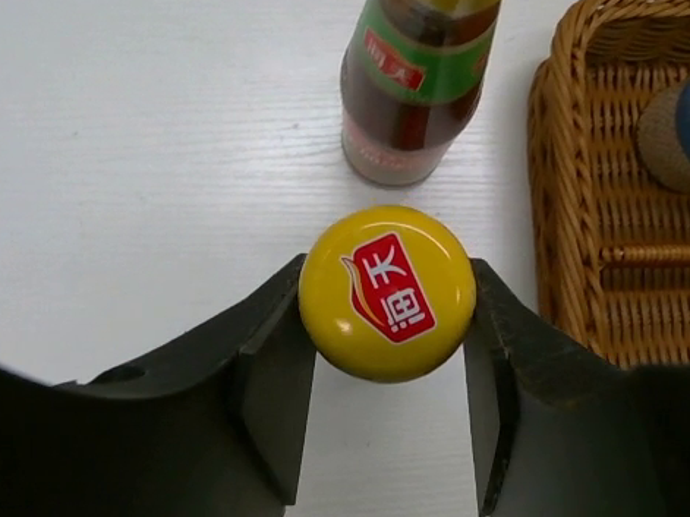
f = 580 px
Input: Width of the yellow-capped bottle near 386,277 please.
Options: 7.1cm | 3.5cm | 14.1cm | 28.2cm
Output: 3.5cm
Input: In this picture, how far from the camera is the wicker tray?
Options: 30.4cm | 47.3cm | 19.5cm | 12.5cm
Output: 30.4cm
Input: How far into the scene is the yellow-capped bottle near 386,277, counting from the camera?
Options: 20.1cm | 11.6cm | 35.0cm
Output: 11.6cm
